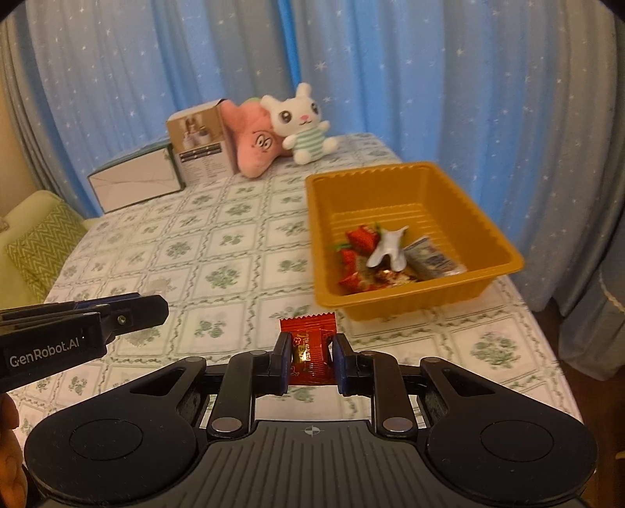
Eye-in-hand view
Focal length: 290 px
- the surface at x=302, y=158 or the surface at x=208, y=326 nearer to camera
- Looks like the surface at x=208, y=326.
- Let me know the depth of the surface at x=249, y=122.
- 603 mm, roughly.
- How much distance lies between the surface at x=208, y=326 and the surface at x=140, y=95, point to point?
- About 949 mm.
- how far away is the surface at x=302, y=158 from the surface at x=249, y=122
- They're about 159 mm apart.
